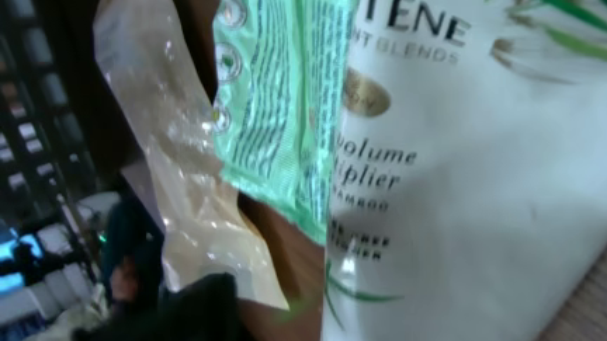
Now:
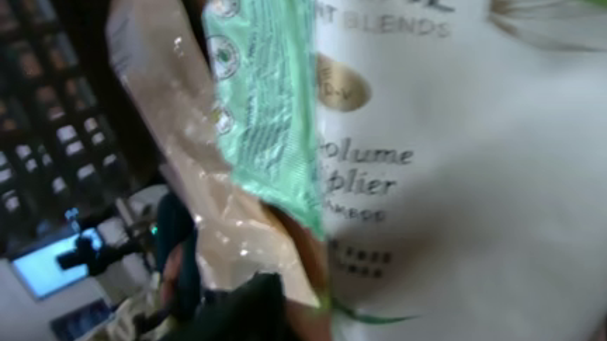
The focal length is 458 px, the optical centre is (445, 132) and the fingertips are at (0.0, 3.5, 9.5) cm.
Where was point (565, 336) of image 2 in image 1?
[530, 318]
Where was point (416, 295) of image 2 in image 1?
[406, 276]
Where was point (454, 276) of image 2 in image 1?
[440, 260]
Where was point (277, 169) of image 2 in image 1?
[269, 167]
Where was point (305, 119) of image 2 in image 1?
[301, 123]
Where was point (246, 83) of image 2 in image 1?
[246, 87]
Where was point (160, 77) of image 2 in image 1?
[147, 78]
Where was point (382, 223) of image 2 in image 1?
[385, 213]
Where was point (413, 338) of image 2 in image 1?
[399, 316]
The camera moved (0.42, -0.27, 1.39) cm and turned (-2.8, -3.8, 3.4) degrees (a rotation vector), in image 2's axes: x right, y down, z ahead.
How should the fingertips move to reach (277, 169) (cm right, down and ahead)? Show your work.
Match in image 1: (269, 167)
Lens distortion: small
With the camera's turn undone = (269, 167) rotated by (2.8, 3.8, -3.4) degrees = (305, 153)
Shift in x = 305 - 277 = 28 px
Pixels from centre = 305 - 445 = -140 px
Depth = (focal length × move right - pixels from centre × move ahead) / shift = (458 × 0.42 - (-140) × 1.39) / 28 = (192.36 - (-194.6)) / 28 = 386.96 / 28 = 13.8 cm
Right of the camera = (x - centre x) × depth / focal length = (277 - 445) × 13.8 / 458 = -5.1 cm
Down from the camera = (y - centre y) × depth / focal length = (169 - 132) × 13.8 / 458 = 1.1 cm
From the fingertips = (right, down, depth) - fingertips = (-5.1, 1.1, 13.8) - (0.0, 3.5, 9.5) = (-5.1, -2.4, 4.3) cm
If I closed now, would that point be between the fingertips? no
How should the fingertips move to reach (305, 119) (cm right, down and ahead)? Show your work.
Match in image 1: (301, 123)
Lens distortion: small
With the camera's turn undone = (301, 123) rotated by (2.8, 3.8, -3.4) degrees = (333, 108)
Shift in x = 333 - 305 = 28 px
Pixels from centre = 333 - 445 = -112 px
Depth = (focal length × move right - pixels from centre × move ahead) / shift = (458 × 0.42 - (-112) × 1.39) / 28 = (192.36 - (-155.68)) / 28 = 348.04 / 28 = 12.4 cm
Right of the camera = (x - centre x) × depth / focal length = (305 - 445) × 12.4 / 458 = -3.8 cm
Down from the camera = (y - centre y) × depth / focal length = (119 - 132) × 12.4 / 458 = -0.4 cm
From the fingertips = (right, down, depth) - fingertips = (-3.8, -0.4, 12.4) - (0.0, 3.5, 9.5) = (-3.8, -3.9, 2.9) cm
If I closed now, would that point be between the fingertips? no
